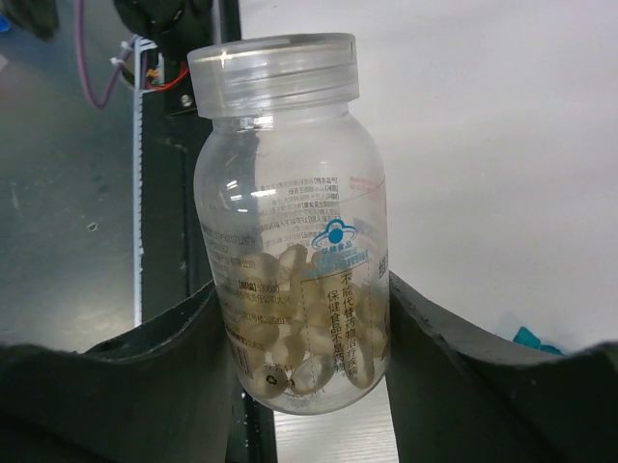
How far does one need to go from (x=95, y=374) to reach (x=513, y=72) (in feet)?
1.60

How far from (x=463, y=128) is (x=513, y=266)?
15.8cm

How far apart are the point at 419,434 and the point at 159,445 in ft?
0.19

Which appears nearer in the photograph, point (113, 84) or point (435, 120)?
point (435, 120)

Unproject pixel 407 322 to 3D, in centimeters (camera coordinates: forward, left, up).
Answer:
(10.1, -2.5, -2.4)

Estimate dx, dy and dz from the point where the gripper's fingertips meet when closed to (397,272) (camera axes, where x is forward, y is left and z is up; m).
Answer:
(0.244, -0.089, -0.023)

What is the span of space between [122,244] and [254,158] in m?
0.44

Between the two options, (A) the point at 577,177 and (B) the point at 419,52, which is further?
(B) the point at 419,52

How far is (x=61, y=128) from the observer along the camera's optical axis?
0.53m

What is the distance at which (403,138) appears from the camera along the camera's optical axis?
42.5 cm

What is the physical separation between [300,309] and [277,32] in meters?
0.49

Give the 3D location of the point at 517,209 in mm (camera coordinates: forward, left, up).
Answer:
(384, -208, 25)

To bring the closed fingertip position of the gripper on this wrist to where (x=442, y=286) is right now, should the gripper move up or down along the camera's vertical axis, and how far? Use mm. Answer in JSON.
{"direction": "down", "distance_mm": 37}

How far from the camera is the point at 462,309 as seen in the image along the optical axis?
0.37m

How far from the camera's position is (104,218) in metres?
0.48

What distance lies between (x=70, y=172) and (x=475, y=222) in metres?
0.52

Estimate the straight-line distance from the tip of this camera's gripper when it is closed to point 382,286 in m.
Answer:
0.05

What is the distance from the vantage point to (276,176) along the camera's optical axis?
0.08m

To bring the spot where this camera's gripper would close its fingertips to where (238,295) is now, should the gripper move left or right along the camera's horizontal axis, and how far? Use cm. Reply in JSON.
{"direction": "left", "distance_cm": 1.8}

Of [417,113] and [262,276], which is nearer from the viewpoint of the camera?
[262,276]

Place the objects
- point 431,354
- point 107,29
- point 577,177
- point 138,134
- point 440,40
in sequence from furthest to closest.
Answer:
1. point 107,29
2. point 138,134
3. point 440,40
4. point 577,177
5. point 431,354

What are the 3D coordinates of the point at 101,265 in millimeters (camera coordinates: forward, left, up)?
(463, 261, -39)

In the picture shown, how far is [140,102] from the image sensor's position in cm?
50.7

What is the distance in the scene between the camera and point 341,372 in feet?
0.34

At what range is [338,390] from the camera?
10.5 cm

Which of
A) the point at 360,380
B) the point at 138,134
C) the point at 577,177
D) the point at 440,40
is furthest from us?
the point at 138,134

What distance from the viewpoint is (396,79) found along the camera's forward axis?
17.43 inches
